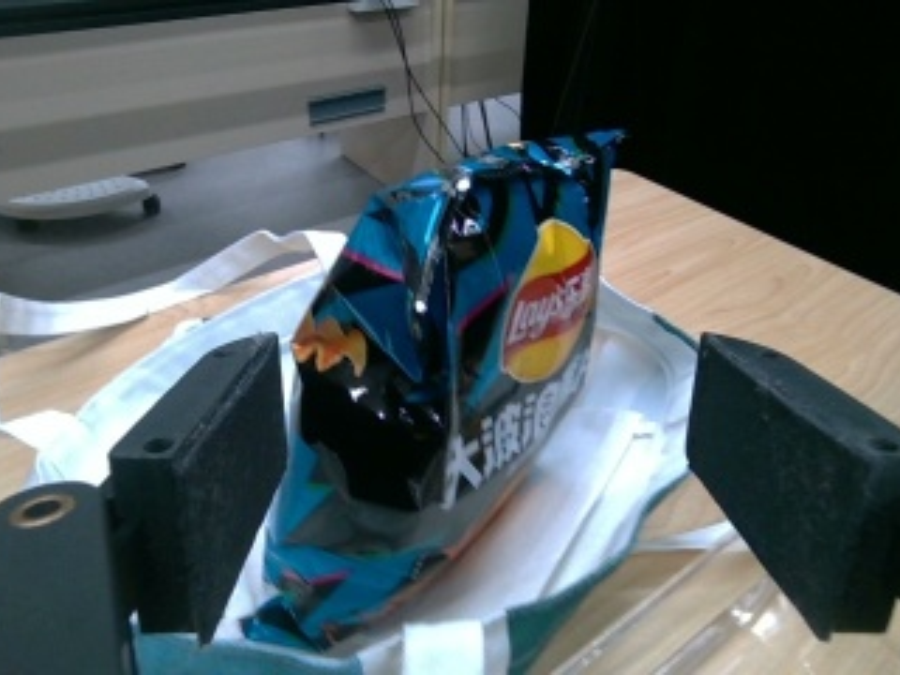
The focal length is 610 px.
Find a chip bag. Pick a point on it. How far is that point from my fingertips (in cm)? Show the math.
Where the fingertips would meet: at (477, 378), depth ≈ 11.4 cm
Chip bag: at (448, 330), depth ≈ 17.5 cm
Ahead = object depth − fingertip depth = 17.5 − 11.4 = 6.1 cm
Right of the fingertips ≈ -0.3 cm
Down from the fingertips ≈ -1.0 cm
Distance = √(ahead² + right² + down²) = √(6.1² + (-0.3)² + (-1.0)²) = 6.2 cm
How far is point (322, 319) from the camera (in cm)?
18.6
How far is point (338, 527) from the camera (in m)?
0.20
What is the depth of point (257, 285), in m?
0.49
